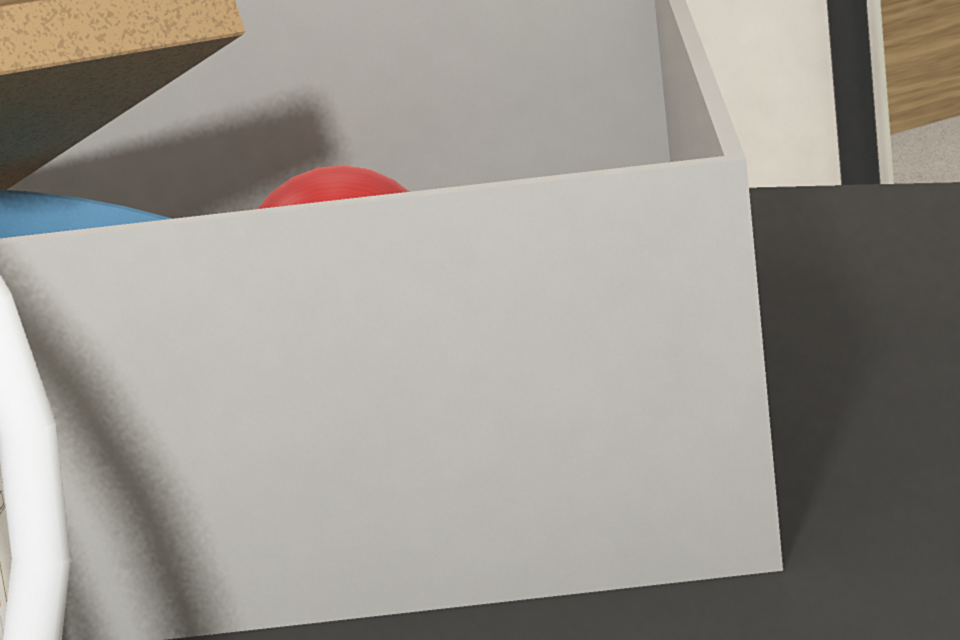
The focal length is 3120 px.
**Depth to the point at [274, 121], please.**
113.3 centimeters.

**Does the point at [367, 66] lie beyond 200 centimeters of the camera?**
no

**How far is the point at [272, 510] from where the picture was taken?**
About 86.4 centimeters.

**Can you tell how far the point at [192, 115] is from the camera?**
113.2 centimeters.

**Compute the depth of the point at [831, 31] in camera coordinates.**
Estimated at 216.0 centimeters.

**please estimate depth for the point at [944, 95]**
476.6 centimeters from the camera.

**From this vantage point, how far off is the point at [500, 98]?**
Looks like 113.2 centimeters.

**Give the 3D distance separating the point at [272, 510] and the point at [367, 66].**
About 30.1 centimeters.

